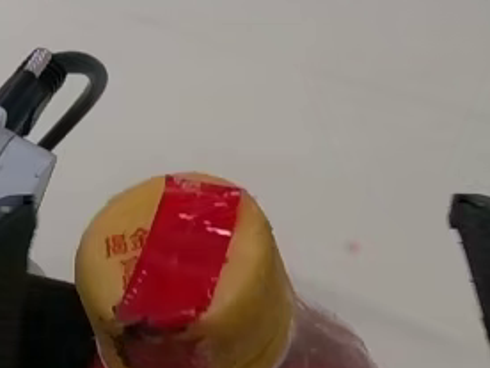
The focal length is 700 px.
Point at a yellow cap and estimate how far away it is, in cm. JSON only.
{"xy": [212, 354], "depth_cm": 9.4}
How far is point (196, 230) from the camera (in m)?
0.098
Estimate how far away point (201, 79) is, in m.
0.410
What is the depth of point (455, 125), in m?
0.349
